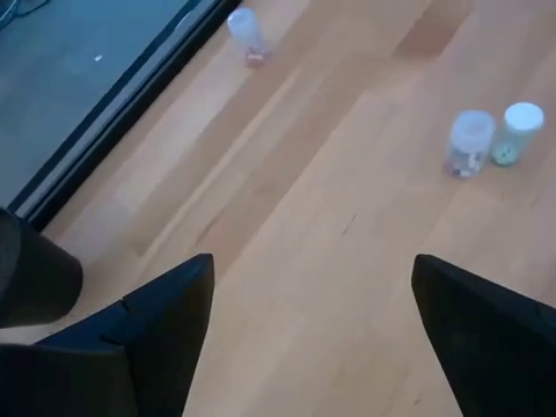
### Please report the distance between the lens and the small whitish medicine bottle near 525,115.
Looks like 29.5 cm.

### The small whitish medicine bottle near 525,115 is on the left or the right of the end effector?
I'd say right.

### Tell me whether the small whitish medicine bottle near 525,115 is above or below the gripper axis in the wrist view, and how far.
Jog 2.7 cm up.

